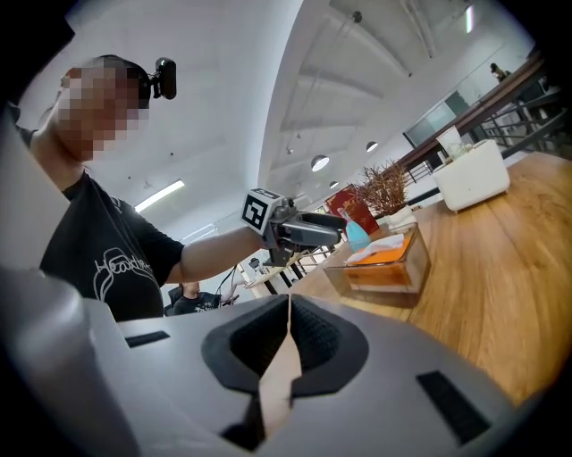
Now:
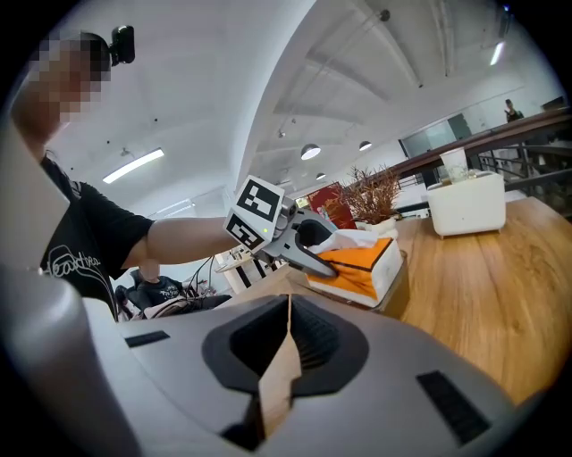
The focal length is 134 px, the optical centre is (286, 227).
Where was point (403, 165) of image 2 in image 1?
[409, 156]
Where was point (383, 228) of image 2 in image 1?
[401, 216]
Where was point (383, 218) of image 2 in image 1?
[399, 207]
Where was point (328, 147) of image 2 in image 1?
[336, 155]
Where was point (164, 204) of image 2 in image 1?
[190, 230]
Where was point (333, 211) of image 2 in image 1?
[352, 211]
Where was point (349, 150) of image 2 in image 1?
[356, 153]
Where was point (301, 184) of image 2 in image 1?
[316, 195]
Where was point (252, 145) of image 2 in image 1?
[265, 165]
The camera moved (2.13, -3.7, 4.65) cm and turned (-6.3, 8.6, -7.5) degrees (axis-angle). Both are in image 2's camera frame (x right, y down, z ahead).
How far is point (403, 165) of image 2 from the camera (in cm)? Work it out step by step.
In image 1: (409, 156)
Lens distortion: too large to triangulate
Depth ≈ 51.4 cm
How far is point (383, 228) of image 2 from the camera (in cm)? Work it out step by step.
In image 1: (401, 216)
Lens distortion: too large to triangulate
Depth ≈ 37.7 cm
